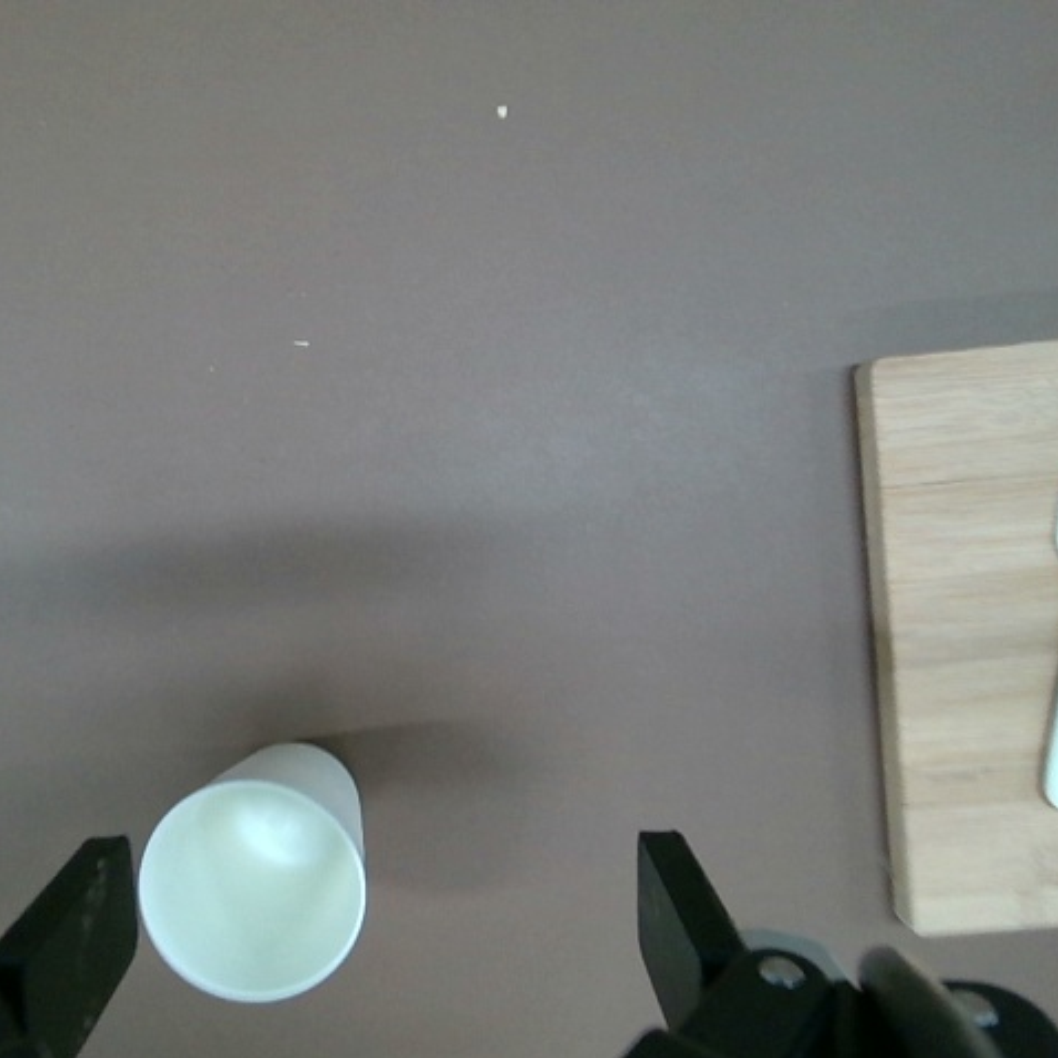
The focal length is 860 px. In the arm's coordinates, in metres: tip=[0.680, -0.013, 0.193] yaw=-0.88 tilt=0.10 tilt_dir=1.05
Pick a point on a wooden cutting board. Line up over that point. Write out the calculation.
Wooden cutting board: pixel (970, 432)
Where the gripper would land: (427, 664)
Error right in the picture: about 0.219 m
Error up in the picture: about 0.093 m
Picture right, in the arm's axes = (cos(yaw), sin(yaw)) = (cos(-0.88), sin(-0.88)) = (0.637, -0.771)
Picture up, in the arm's axes = (-sin(yaw), cos(yaw)) = (0.771, 0.637)
Move = error right * picture right + error up * picture up = 0.219 * (0.637, -0.771) + 0.093 * (0.771, 0.637) = (0.211, -0.110) m
Goal = tip + move = (0.680, -0.013) + (0.211, -0.110) = (0.891, -0.123) m
Distance to move = sqrt(0.211^2 + (-0.110)^2) = 0.238 m
Lined up before moving (within 0.02 m)? 0.238 >= 0.02, so no
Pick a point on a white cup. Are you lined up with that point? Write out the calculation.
White cup: pixel (251, 895)
Where the gripper would land: (427, 664)
Error right in the picture: about -0.068 m
Error up in the picture: about -0.082 m
Picture right, in the arm's axes = (cos(yaw), sin(yaw)) = (cos(-0.88), sin(-0.88)) = (0.637, -0.771)
Picture up, in the arm's axes = (-sin(yaw), cos(yaw)) = (0.771, 0.637)
Move = error right * picture right + error up * picture up = -0.068 * (0.637, -0.771) + (-0.082) * (0.771, 0.637) = (-0.107, 0.000) m
Goal = tip + move = (0.680, -0.013) + (-0.107, 0.000) = (0.573, -0.013) m
Distance to move = sqrt((-0.107)^2 + 0.000^2) = 0.107 m
Lined up (within 0.02 m)? 0.107 >= 0.02, so no
